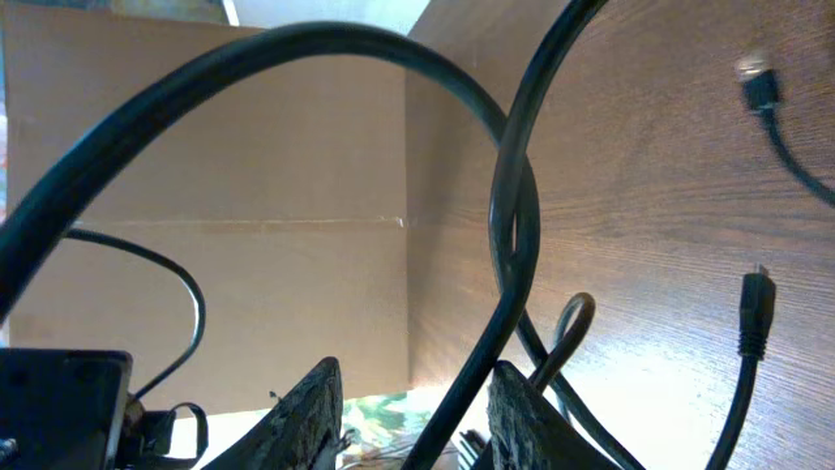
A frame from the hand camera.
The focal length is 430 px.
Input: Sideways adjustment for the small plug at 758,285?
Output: right 20.3 cm
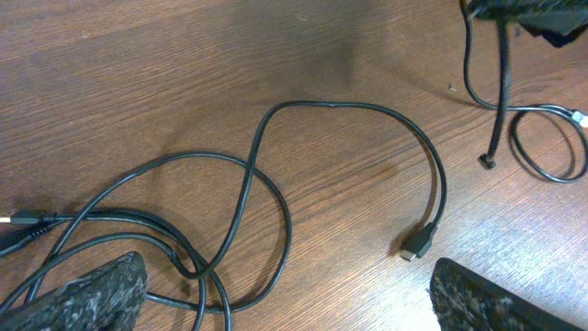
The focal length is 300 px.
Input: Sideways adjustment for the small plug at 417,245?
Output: right 12.7 cm
